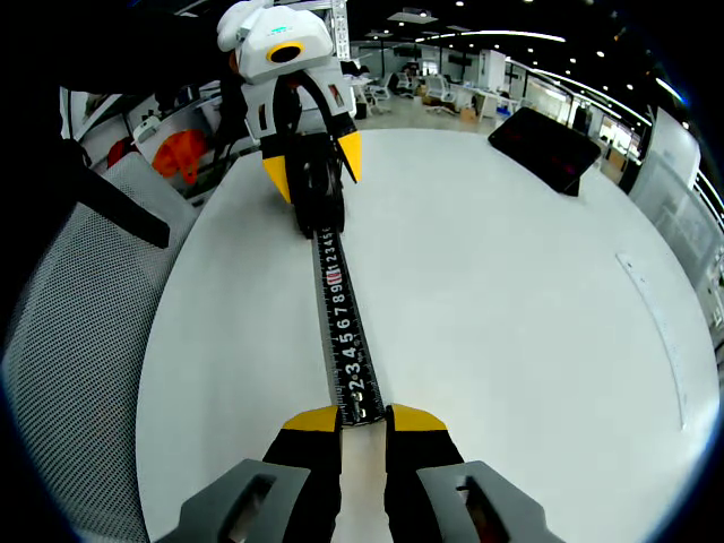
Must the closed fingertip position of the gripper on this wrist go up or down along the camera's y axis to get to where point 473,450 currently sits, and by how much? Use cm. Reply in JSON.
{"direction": "down", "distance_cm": 3.4}

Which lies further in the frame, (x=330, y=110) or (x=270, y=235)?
(x=270, y=235)

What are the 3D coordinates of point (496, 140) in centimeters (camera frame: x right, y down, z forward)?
(28.3, -31.4, 38.4)

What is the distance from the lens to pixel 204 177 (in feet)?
3.578

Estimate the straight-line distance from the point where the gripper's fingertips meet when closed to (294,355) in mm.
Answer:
59

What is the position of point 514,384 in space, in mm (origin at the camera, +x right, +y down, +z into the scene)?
(100, 64, 128)

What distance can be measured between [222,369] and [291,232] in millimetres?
148

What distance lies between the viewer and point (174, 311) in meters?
0.178

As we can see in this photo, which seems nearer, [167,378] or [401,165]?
[167,378]

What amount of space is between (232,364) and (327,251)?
11.6 cm

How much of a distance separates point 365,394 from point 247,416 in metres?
0.081

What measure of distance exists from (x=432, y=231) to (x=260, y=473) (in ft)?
0.730

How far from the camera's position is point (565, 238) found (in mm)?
210

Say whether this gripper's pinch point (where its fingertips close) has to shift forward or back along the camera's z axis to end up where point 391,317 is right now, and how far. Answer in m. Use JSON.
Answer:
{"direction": "forward", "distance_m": 0.040}

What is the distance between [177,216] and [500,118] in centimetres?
486.6

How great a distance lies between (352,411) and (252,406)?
7.0cm

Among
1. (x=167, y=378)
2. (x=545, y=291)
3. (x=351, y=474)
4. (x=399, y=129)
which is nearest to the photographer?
(x=351, y=474)

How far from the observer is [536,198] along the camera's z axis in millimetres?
259

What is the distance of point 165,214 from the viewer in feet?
0.777

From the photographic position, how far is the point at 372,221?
0.766ft

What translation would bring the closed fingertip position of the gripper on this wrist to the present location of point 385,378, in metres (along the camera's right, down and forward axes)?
(0.009, -0.006, 0.014)

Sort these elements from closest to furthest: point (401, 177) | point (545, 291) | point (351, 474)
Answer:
point (351, 474) < point (545, 291) < point (401, 177)

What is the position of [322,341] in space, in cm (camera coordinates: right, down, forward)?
(-2.7, 3.6, 15.7)

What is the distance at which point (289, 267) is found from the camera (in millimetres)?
202

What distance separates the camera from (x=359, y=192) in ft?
0.882

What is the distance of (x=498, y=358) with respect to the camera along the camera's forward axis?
14.1cm

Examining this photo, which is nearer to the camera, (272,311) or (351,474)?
(351,474)
